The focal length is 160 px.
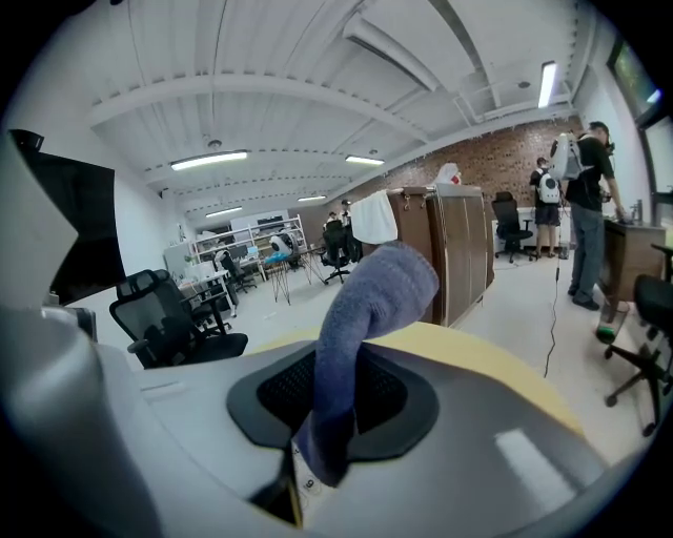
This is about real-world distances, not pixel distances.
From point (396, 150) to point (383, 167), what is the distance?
707mm

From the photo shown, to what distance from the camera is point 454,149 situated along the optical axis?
103.56 inches

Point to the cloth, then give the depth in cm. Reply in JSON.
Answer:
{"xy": [371, 299], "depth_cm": 8.4}

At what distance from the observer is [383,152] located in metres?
3.762

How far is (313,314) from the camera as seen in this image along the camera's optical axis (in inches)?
78.17

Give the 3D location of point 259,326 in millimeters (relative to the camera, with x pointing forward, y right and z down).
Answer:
(1912, -1063, 844)

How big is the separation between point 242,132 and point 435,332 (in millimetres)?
3280

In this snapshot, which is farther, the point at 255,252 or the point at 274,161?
the point at 255,252

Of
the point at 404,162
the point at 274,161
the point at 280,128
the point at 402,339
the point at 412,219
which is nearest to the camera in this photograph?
the point at 402,339

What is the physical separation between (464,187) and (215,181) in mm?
4670

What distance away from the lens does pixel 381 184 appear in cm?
464.6

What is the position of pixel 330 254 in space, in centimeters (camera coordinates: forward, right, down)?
(282.4, -13.8, -15.7)

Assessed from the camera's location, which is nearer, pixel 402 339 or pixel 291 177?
pixel 402 339

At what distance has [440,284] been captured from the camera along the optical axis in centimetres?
81.6

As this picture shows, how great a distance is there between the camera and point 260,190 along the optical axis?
4.480 m

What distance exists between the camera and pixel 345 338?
0.077 metres

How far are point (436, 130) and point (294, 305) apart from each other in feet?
15.692

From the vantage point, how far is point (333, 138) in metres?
2.778
